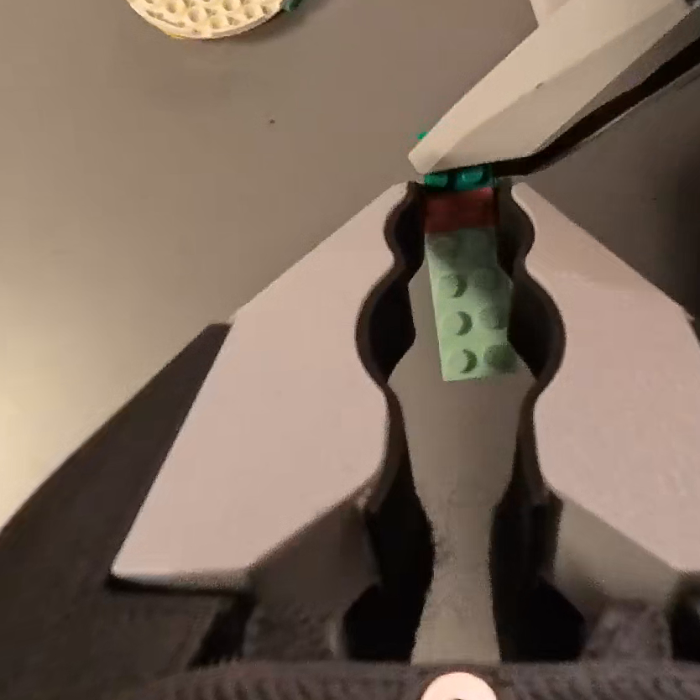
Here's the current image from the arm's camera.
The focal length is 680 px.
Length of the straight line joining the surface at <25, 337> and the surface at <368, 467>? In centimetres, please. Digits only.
17.9
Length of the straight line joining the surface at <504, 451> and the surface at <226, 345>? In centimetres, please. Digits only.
11.3
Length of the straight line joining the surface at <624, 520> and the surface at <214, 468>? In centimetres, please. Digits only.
4.4
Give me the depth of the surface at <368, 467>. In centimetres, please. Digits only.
7.7
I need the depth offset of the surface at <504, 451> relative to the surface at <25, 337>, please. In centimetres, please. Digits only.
-3.8
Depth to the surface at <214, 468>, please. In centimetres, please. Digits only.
8.0
